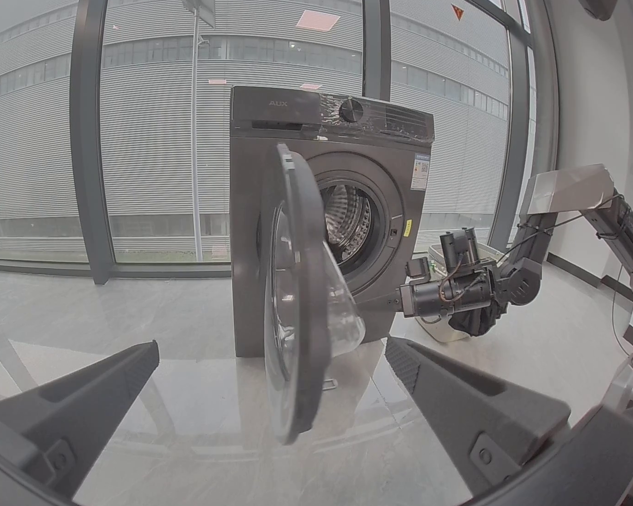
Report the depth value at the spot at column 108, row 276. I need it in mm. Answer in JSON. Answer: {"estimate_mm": 997}
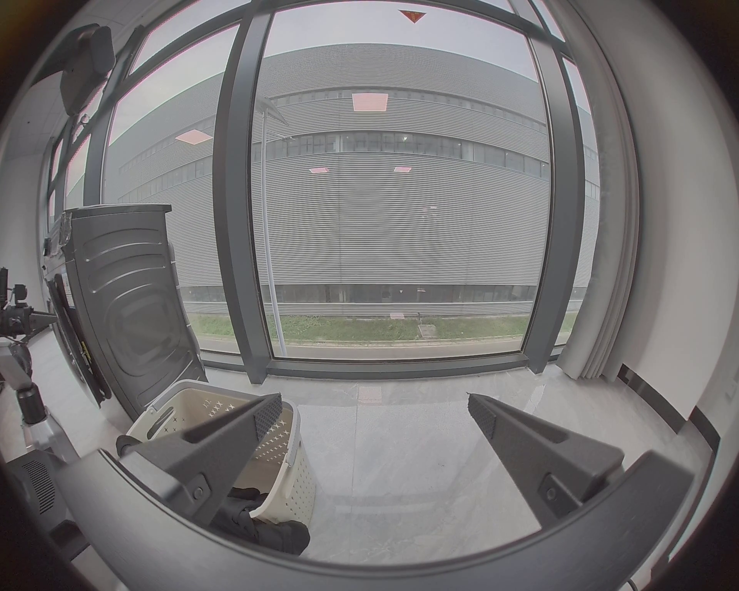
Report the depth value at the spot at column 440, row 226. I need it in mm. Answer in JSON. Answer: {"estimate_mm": 784}
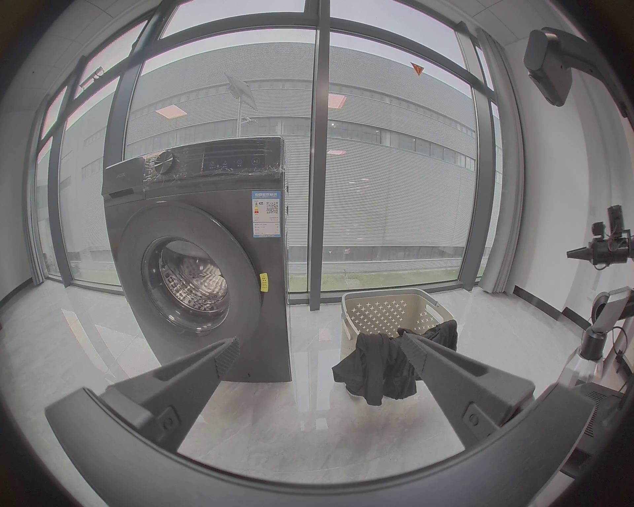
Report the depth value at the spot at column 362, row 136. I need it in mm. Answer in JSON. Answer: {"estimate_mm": 918}
